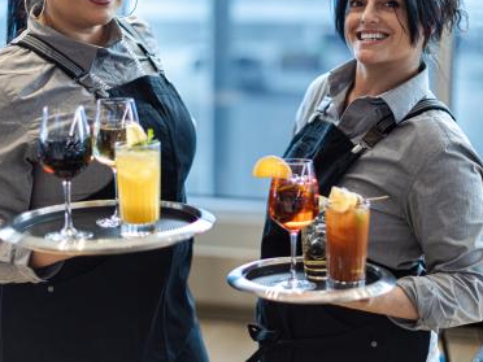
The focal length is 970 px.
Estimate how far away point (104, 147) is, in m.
1.804
